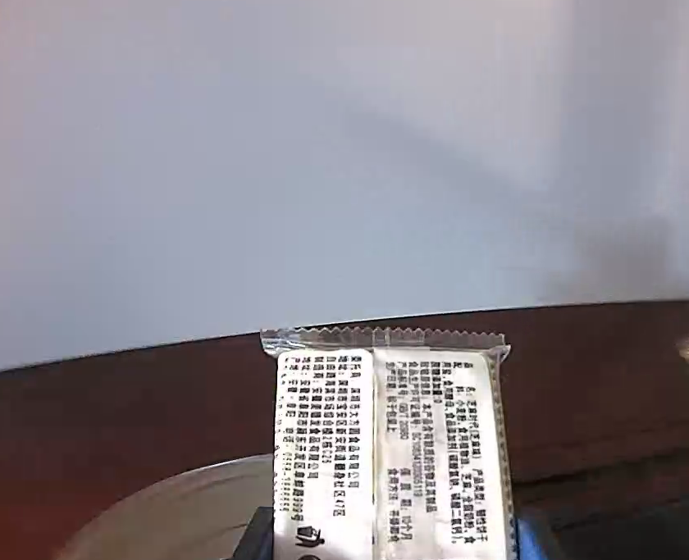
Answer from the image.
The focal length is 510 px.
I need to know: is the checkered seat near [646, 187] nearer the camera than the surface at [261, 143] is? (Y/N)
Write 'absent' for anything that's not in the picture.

absent

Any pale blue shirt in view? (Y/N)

N.

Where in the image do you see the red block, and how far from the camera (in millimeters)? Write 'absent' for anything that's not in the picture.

absent

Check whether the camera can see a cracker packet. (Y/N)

Y.

